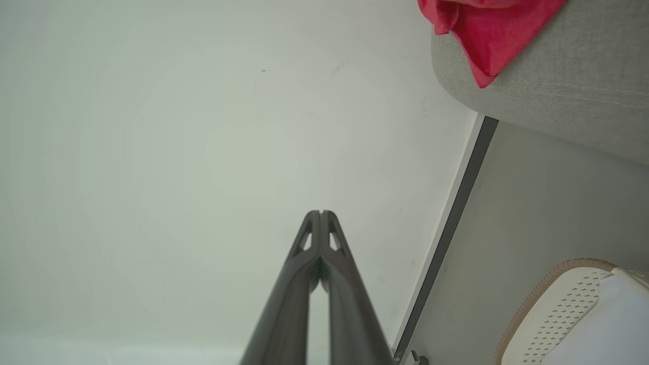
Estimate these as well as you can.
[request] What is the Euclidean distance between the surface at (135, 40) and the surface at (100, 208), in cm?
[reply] 45.2 centimeters
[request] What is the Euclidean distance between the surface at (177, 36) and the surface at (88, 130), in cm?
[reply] 31.9 centimeters
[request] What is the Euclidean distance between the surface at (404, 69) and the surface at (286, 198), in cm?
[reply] 43.1 centimeters
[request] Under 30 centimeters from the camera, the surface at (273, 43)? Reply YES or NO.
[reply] NO
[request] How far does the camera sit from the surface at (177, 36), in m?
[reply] 0.500 meters
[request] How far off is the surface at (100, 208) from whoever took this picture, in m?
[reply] 0.668 meters
